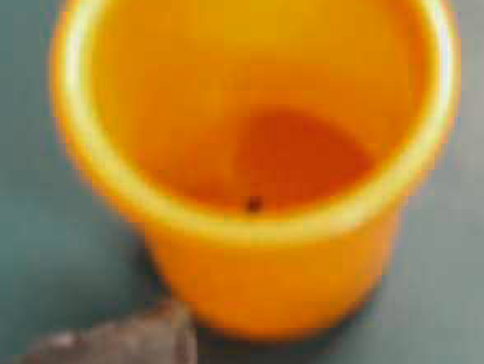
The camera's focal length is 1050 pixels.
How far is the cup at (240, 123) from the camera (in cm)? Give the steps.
Actual span ≈ 6.2 cm
Opposite edges: (60, 123), (453, 123)
Apparent span = 453 - 60 = 393 px
Distance = focal length * actual span / apparent span = 1050 * 6.2 / 393 = 16.6 cm
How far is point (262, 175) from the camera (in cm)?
22.6
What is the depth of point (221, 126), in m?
0.222
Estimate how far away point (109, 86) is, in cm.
17.8
